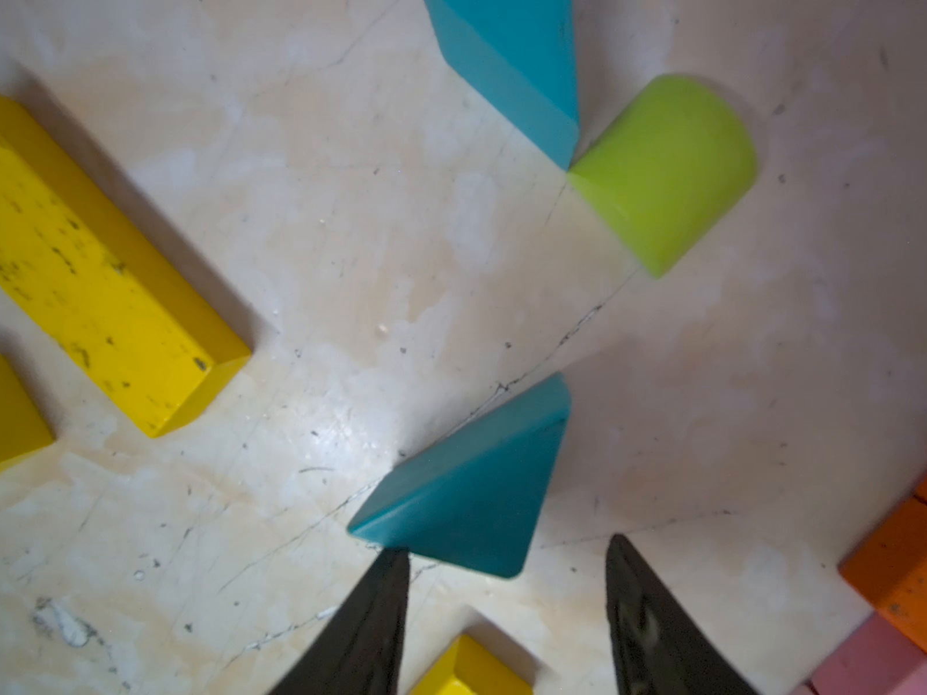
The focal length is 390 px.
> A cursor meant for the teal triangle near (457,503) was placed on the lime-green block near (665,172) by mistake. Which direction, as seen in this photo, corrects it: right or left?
left
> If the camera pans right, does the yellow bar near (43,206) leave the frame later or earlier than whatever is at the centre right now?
earlier
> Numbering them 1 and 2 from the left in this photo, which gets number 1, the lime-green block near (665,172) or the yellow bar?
the yellow bar
